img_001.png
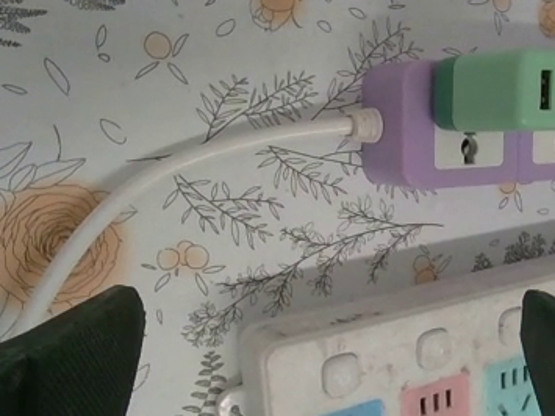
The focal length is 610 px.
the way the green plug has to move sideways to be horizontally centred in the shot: left.
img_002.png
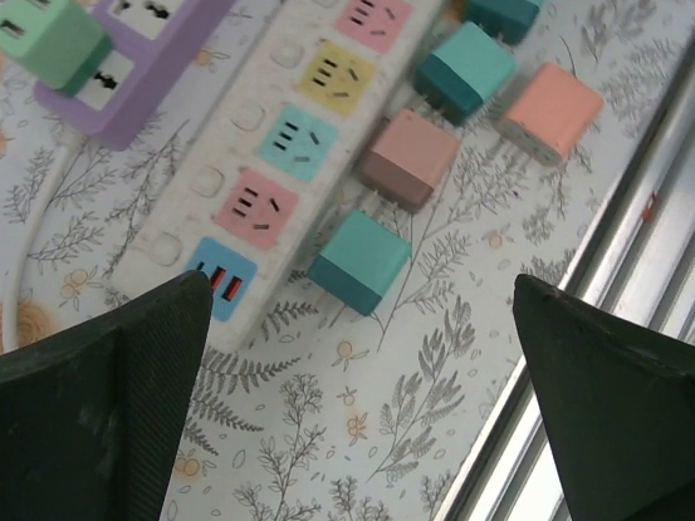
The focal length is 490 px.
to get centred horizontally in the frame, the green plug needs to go right.
